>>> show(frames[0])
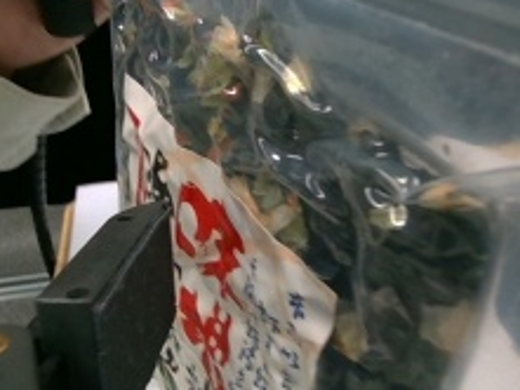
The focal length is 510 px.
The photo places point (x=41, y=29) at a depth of 10.2 inches.
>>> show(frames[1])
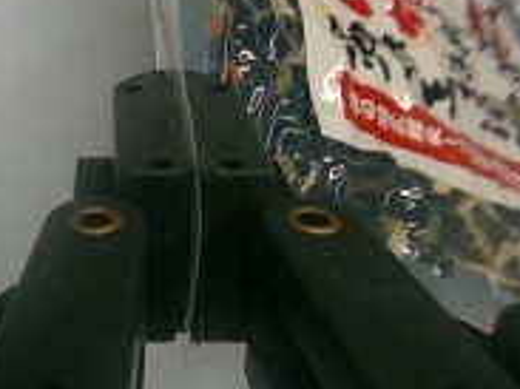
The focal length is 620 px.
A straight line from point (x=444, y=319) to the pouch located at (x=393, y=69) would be 4.6 inches long.
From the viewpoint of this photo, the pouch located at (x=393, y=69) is 6.8 inches away.
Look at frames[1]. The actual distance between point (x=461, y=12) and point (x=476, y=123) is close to 1.9 inches.
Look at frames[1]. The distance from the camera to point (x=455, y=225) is 6.1 inches.
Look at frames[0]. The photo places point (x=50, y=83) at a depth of 12.1 inches.
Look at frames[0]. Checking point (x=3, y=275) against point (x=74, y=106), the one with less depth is point (x=74, y=106).
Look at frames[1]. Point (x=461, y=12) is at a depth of 8.4 inches.
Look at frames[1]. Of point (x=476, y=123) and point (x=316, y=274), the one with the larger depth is point (x=476, y=123).
